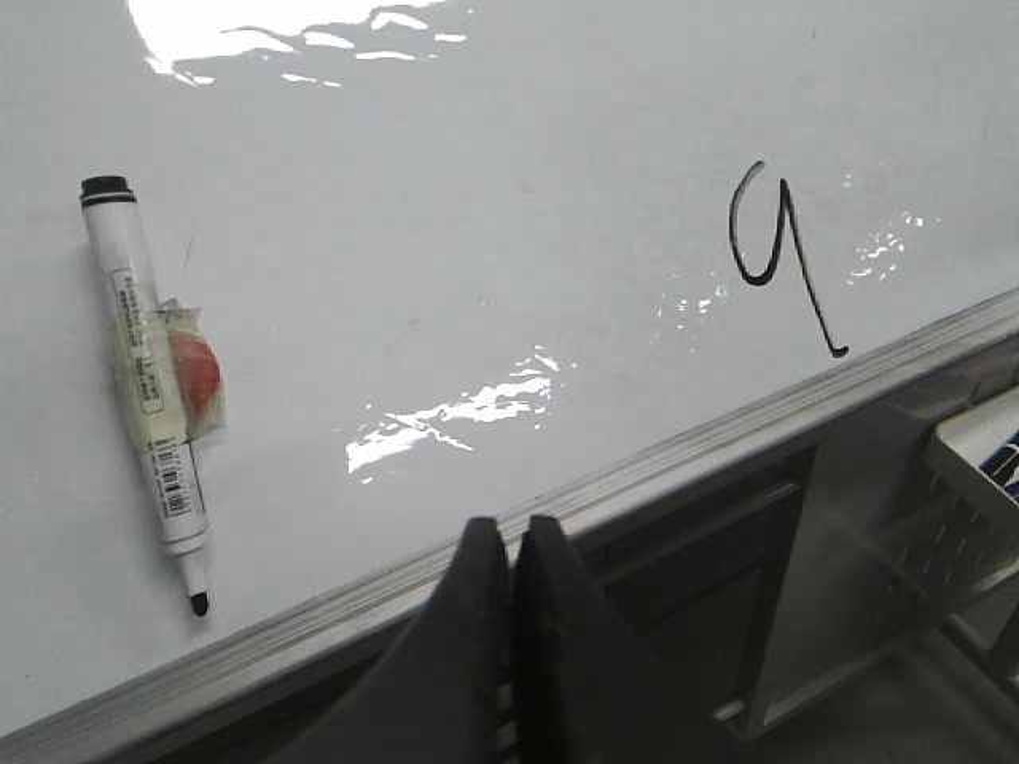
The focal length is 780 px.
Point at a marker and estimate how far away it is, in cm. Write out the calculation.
Location: (144, 357)
Edge pixels: (101, 177), (200, 615)
Span in pixels = sqrt((200 - 101)^2 + (615 - 177)^2) = 449 px
Real span: about 13.5 cm
Depth = focal length * real span / span in pixels = 780 * 13.5 / 449 = 23.5 cm
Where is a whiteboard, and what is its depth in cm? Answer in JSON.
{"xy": [440, 218], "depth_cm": 29.1}
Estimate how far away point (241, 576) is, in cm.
26.1
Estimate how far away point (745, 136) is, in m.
0.334
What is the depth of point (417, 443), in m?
0.283
